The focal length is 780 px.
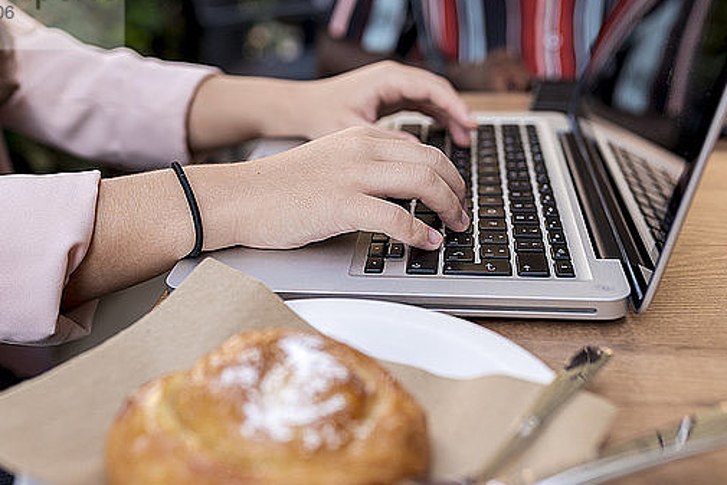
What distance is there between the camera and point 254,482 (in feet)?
1.07

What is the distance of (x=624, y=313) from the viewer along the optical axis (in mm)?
534

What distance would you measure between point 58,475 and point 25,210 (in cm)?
26

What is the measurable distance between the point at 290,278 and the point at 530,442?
232 mm

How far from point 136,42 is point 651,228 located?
1901mm

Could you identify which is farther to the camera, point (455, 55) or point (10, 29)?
point (455, 55)

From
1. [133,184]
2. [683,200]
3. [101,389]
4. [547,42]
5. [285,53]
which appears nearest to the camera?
[101,389]

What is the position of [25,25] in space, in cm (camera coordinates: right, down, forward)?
(-43, -28, 99)

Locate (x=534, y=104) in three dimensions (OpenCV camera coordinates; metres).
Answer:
(0.22, -0.18, 1.03)

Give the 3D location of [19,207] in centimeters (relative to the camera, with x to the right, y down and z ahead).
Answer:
(-25, -2, 55)

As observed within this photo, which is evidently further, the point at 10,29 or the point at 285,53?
the point at 285,53

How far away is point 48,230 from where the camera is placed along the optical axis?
55cm

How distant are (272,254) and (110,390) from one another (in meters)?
0.20

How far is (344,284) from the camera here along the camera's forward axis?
55cm

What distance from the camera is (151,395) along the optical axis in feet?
1.24

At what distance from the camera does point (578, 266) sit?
562 mm

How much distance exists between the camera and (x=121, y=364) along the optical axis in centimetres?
43

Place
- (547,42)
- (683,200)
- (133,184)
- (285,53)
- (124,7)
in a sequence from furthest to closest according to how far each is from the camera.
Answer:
(285,53) > (124,7) > (547,42) > (133,184) > (683,200)

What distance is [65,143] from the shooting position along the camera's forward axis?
0.99m

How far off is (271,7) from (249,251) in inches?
76.6

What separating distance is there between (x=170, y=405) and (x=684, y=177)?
36cm

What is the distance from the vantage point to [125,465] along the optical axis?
346 mm

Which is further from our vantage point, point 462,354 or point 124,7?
point 124,7
